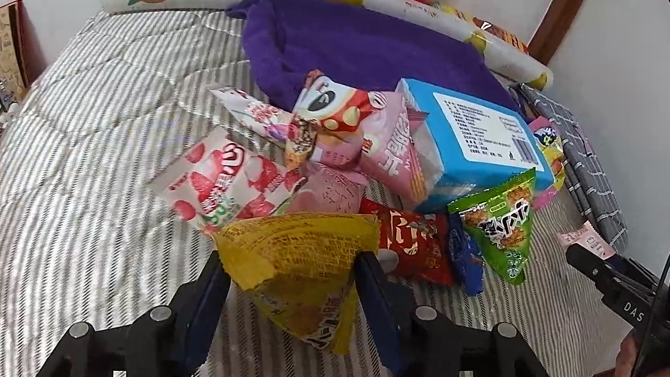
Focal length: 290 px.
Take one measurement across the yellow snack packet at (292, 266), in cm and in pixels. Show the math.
Actual size ≈ 5.2 cm
Opposite edges: (216, 244), (354, 284)
Size in the image = √((354 − 216)² + (284 − 244)²) = 144 px
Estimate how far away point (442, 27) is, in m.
0.36
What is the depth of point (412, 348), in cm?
6.1
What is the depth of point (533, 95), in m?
0.34
